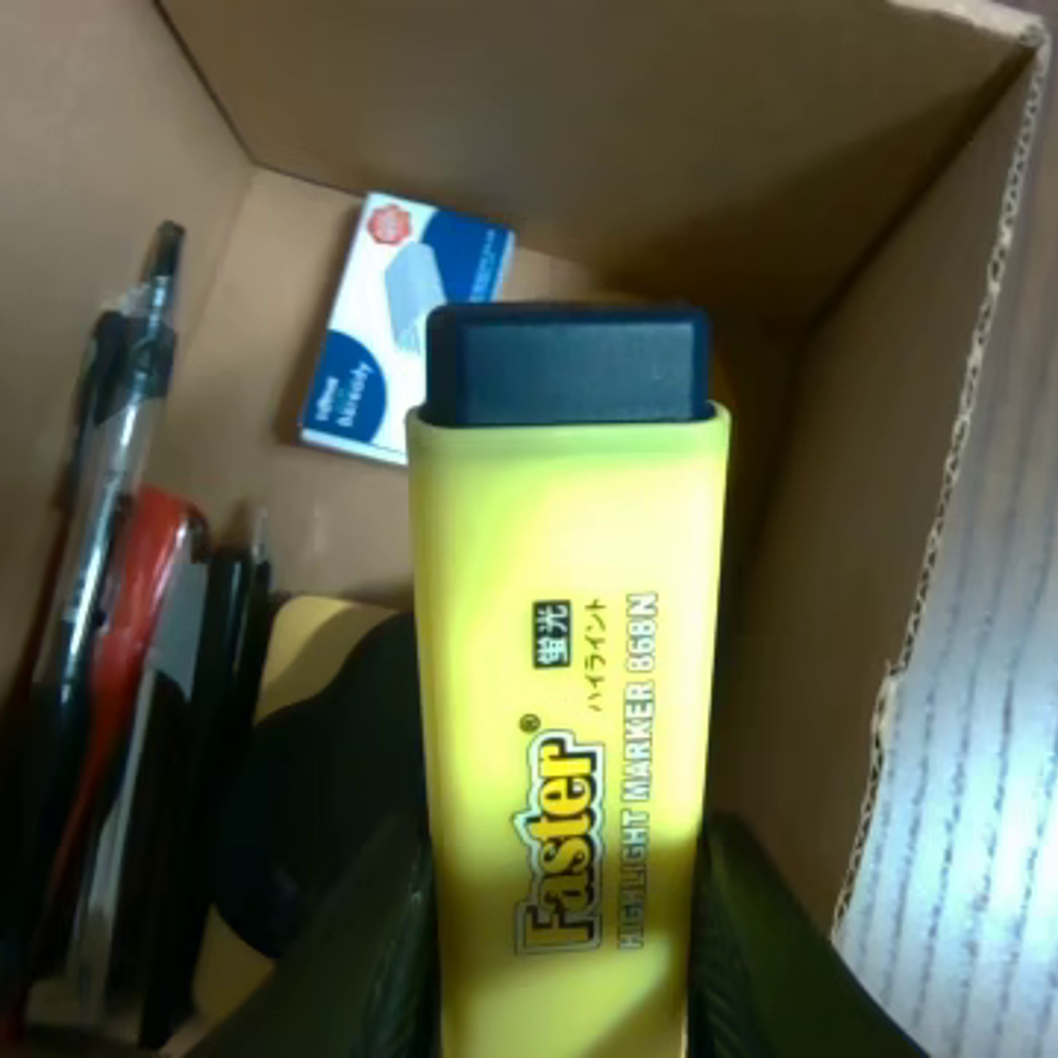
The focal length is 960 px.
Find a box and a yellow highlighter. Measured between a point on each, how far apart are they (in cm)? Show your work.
Box: at (427, 260), depth ≈ 19.4 cm
Yellow highlighter: at (565, 430), depth ≈ 7.1 cm
Difference across the image ≈ 5.5 cm
Depth difference = 19.4 − 7.1 = 12.3 cm
Total distance = √(difference across the image² + depth difference²) = √(5.5² + 12.3²) = 13.5 cm
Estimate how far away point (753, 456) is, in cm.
19.7
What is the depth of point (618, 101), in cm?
15.3
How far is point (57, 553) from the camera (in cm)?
17.7
